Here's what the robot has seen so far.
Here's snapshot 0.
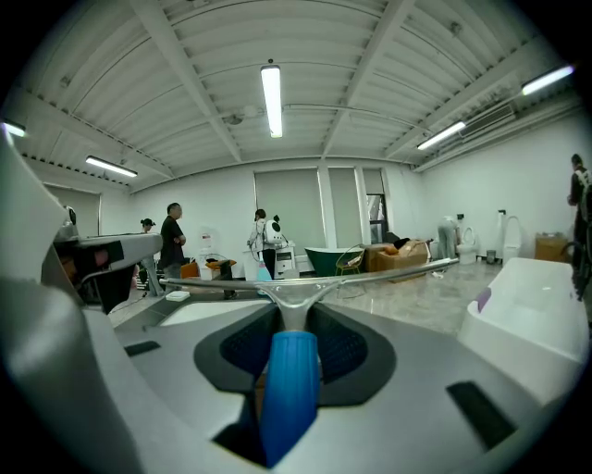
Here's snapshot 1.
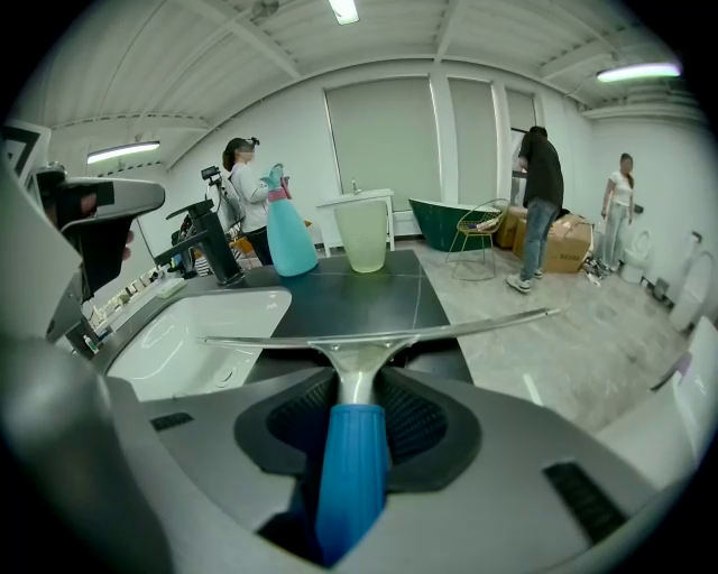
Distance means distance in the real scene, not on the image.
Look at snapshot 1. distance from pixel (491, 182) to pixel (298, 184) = 2.93m
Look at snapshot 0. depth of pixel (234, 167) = 2.85m
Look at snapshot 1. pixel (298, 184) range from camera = 2.29m
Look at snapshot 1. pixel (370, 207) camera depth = 0.21m
